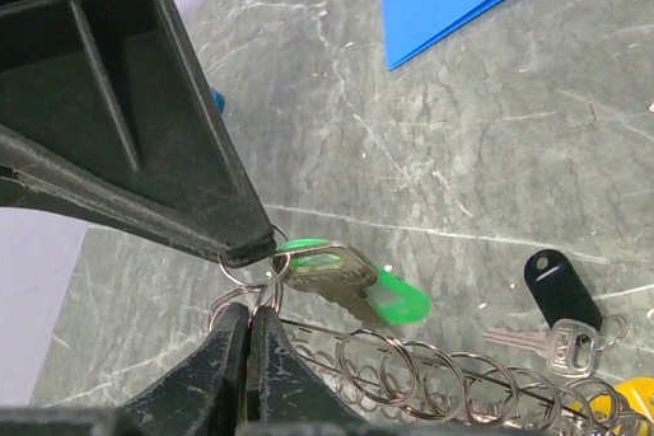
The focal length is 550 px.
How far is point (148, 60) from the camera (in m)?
0.148
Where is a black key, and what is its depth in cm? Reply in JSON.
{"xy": [554, 287], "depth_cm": 25.3}
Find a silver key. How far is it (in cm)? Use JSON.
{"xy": [559, 345], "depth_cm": 24.2}
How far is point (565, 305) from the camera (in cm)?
24.6
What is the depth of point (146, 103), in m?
0.143
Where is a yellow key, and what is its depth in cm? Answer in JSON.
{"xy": [652, 399], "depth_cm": 21.0}
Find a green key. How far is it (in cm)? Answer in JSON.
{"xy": [349, 276], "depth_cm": 15.6}
